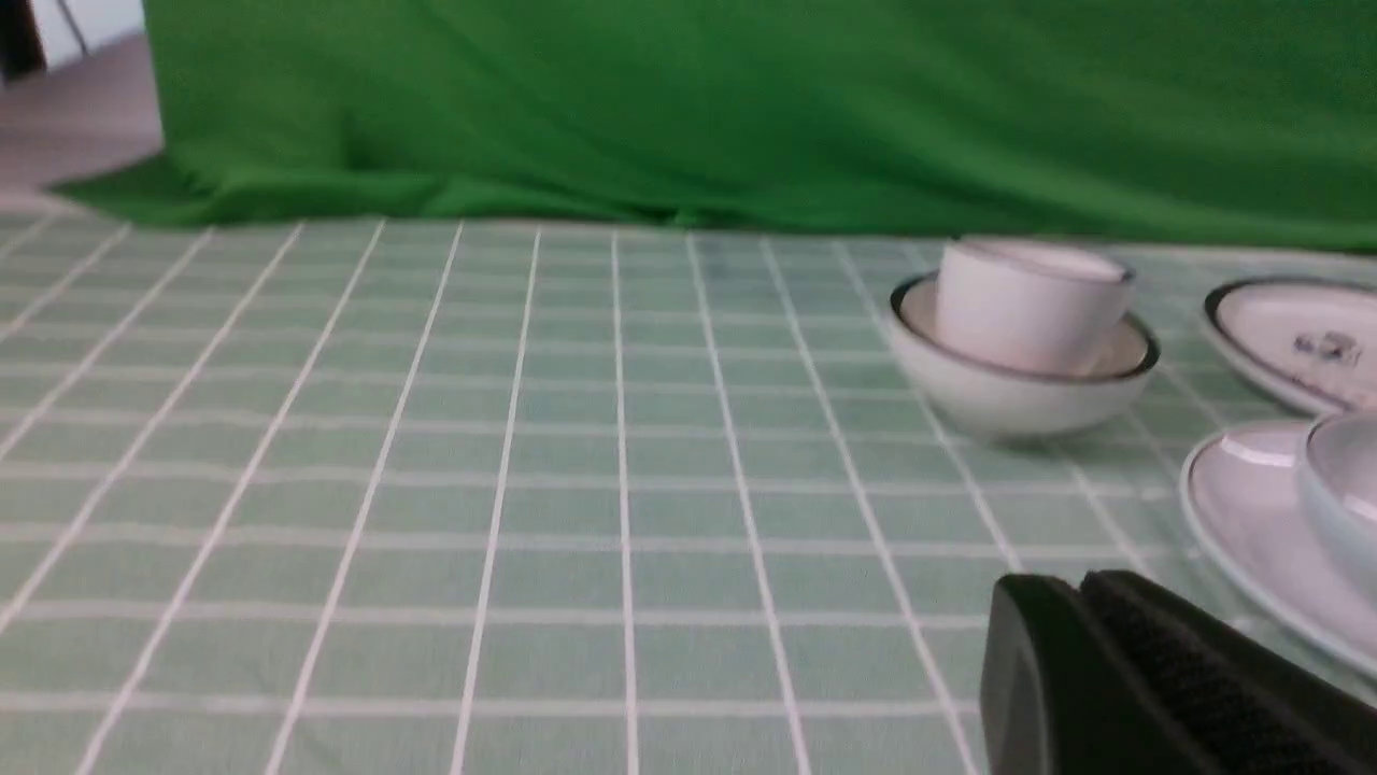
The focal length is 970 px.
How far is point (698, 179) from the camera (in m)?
0.638
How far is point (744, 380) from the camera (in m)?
0.464
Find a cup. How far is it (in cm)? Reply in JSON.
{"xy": [1030, 294], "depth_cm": 38.5}
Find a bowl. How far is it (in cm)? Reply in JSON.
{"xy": [1336, 455], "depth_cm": 37.1}
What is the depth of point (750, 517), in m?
0.372
